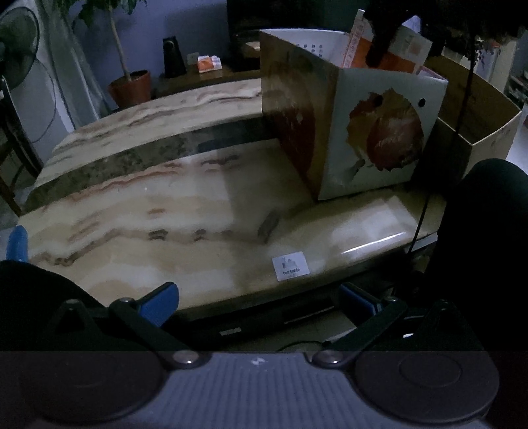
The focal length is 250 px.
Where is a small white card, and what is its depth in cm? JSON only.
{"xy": [290, 265], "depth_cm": 31.5}
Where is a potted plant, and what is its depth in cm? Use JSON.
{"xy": [131, 90], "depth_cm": 98.2}
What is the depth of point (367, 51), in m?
0.21
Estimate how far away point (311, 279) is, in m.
0.31
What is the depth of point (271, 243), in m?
0.34
